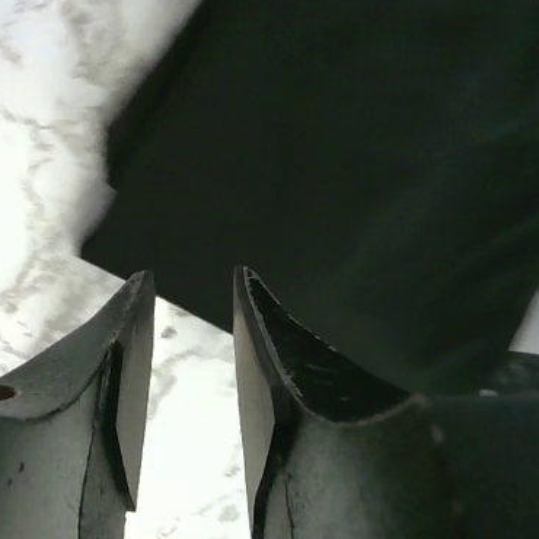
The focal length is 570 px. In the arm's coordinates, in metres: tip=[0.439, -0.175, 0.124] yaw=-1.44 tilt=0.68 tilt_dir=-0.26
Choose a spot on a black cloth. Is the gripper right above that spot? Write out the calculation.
Black cloth: at (375, 126)
Where the gripper would land: (123, 201)
Gap right in the image: about 0.116 m
Gap up in the image: about 0.029 m
Image right, in the arm's axes = (cos(yaw), sin(yaw)) = (cos(-1.44), sin(-1.44)) = (0.130, -0.991)
Image up, in the arm's axes = (-sin(yaw), cos(yaw)) = (0.991, 0.130)
Move = gap right * image right + gap up * image up = 0.116 * (0.130, -0.991) + 0.029 * (0.991, 0.130) = (0.044, -0.111) m
Target = tip + move = (0.439, -0.175) + (0.044, -0.111) = (0.483, -0.286) m
Distance to move = sqrt(0.044^2 + (-0.111)^2) = 0.119 m
Lined up (within 0.02 m)? 0.119 >= 0.02, so no
